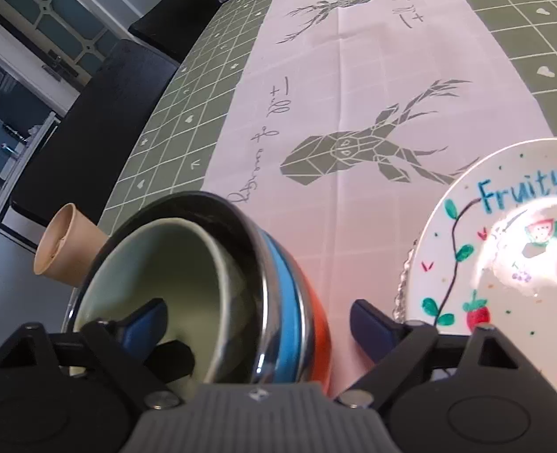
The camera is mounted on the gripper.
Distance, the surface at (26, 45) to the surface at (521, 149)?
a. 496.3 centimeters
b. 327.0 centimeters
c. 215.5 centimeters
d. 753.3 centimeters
c
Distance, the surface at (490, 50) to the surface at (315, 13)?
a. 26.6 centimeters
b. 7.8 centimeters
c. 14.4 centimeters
a
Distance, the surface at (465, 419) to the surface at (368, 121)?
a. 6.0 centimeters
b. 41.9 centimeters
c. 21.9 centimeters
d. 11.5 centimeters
c
